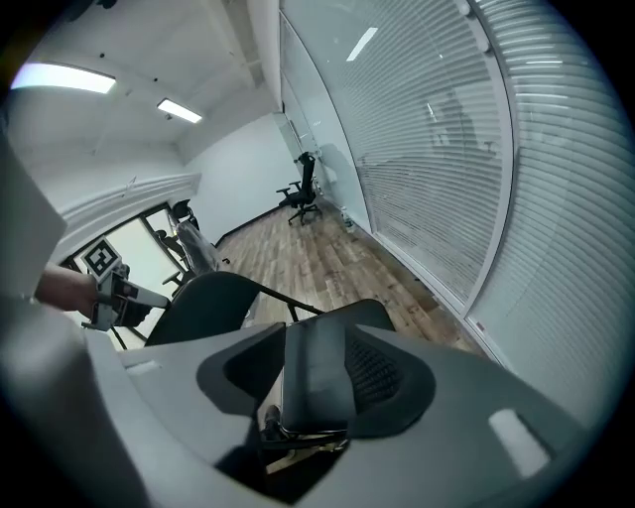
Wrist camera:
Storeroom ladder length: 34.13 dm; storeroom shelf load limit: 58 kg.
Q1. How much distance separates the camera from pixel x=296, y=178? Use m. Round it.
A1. 4.0

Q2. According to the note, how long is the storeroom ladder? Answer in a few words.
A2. 34.13 dm

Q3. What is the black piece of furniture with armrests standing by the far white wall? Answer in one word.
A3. Chair

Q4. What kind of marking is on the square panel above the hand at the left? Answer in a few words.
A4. A black-and-white square marker pattern

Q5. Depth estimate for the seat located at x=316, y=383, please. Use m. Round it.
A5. 0.4

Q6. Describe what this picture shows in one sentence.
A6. A fisheye view of an office room with a wood-look floor, black chairs, a glass partition with blinds, and a hand holding a gripper device on the left.

